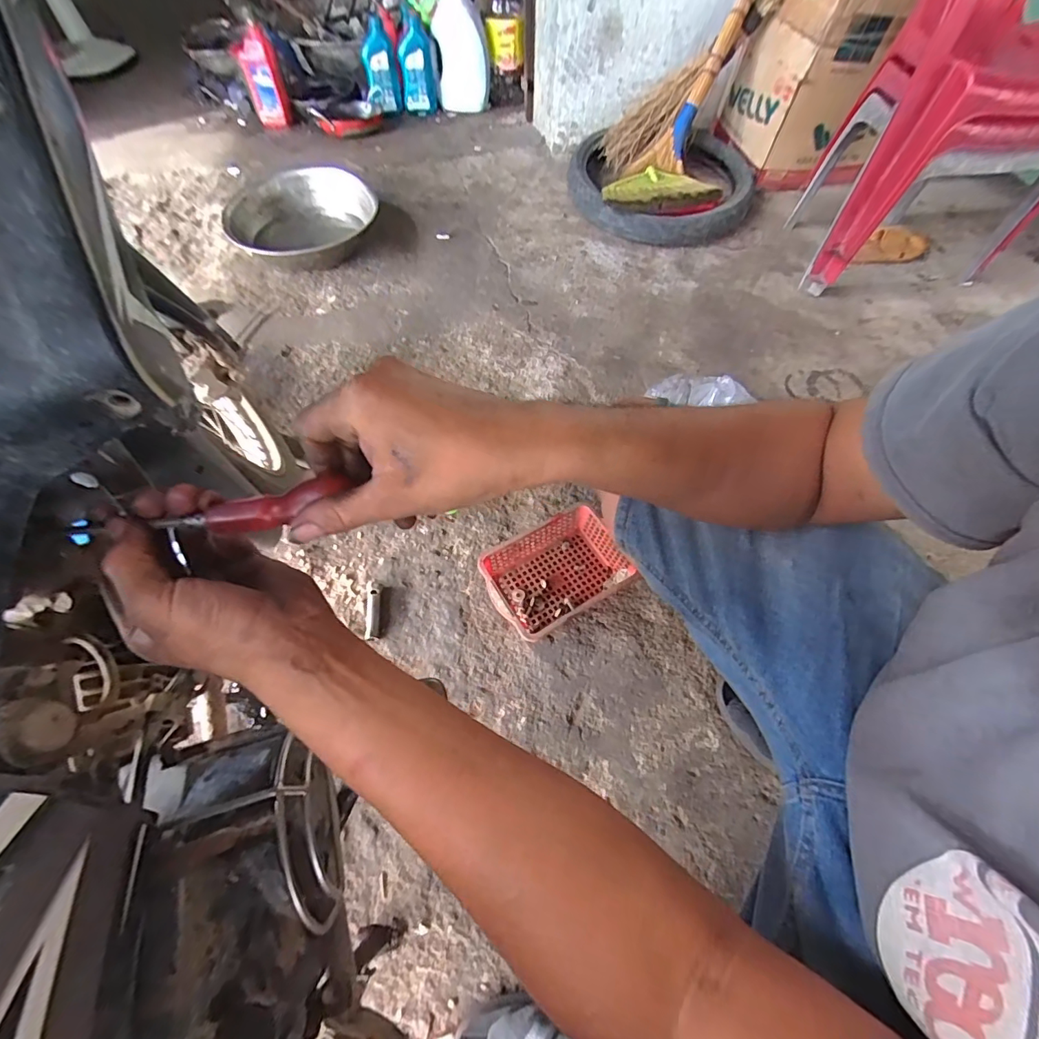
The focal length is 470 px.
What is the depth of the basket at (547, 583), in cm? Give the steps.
Edges: (495, 607), (610, 534)
Real span: about 22.7 cm
Span in the image = sqrt((610 - 495)^2 + (607 - 534)^2) = 136 px
Depth = focal length * real span / span in the image = 470 * 22.7 / 136 = 78.4 cm
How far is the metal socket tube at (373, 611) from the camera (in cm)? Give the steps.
Edges: (373, 583), (373, 640)
Real span: about 9.5 cm
Span in the image = 640 - 583 = 57 px
Depth = focal length * real span / span in the image = 470 * 9.5 / 57 = 78.3 cm
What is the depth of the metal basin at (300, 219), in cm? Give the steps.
Edges: (221, 225), (378, 212)
Real span: about 40.9 cm
Span in the image = sqrt((378 - 221)^2 + (225 - 212)^2) = 158 px
Depth = focal length * real span / span in the image = 470 * 40.9 / 158 = 121.7 cm
